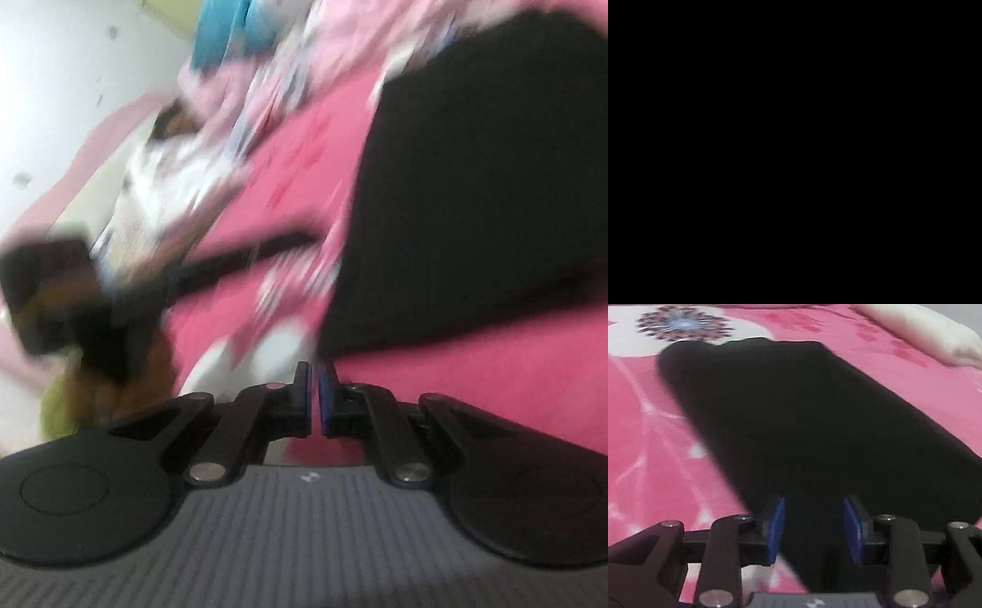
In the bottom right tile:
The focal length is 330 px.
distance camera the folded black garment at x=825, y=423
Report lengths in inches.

11.3

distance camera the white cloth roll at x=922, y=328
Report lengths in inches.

23.4

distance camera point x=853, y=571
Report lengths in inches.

7.1

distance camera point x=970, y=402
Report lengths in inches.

18.1

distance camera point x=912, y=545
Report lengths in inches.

3.4

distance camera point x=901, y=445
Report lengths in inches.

11.3

